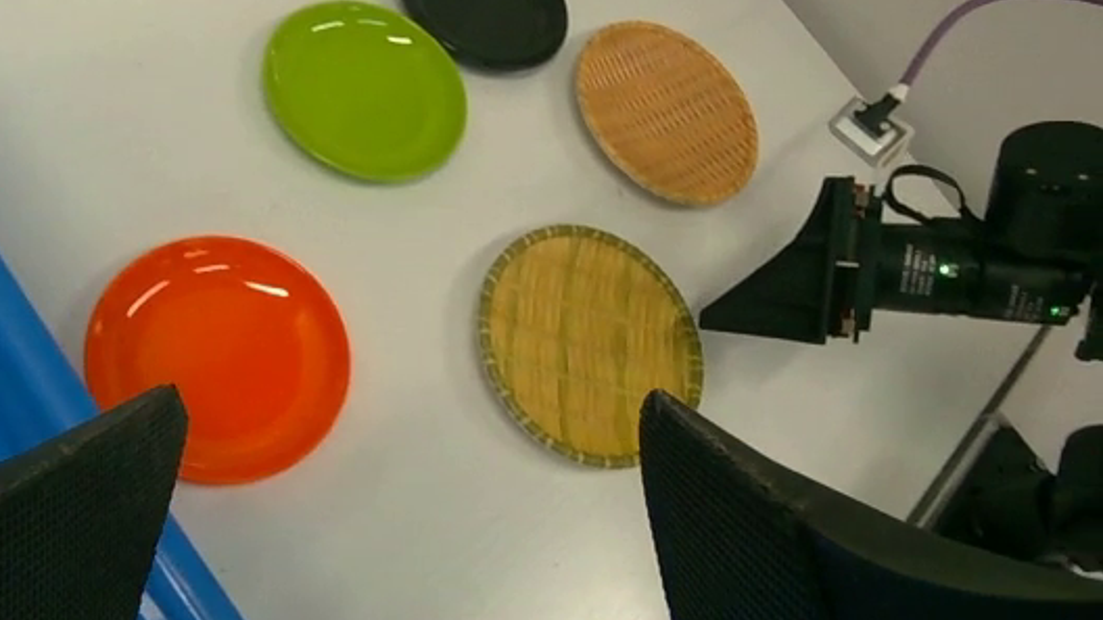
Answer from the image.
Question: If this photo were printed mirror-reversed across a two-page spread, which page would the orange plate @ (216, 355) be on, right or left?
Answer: Right.

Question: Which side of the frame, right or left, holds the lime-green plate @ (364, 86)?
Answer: Left.

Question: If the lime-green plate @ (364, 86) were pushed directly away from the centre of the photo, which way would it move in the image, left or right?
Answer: Left.

